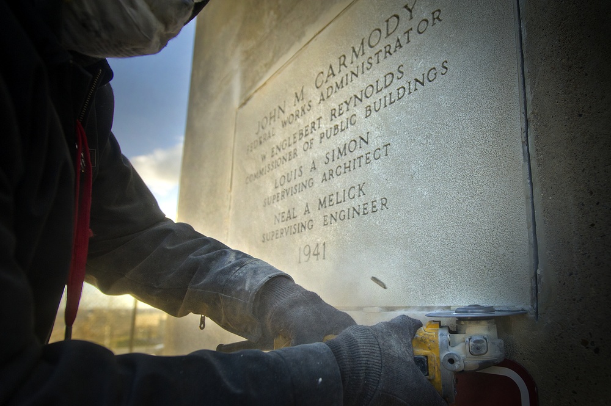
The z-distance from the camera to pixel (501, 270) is 24 inches.
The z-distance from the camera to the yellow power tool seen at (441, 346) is 21 inches.
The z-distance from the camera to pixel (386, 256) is 29 inches.
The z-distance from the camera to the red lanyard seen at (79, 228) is 21 inches.
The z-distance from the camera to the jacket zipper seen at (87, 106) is 20 inches.
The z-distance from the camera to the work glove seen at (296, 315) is 23 inches.
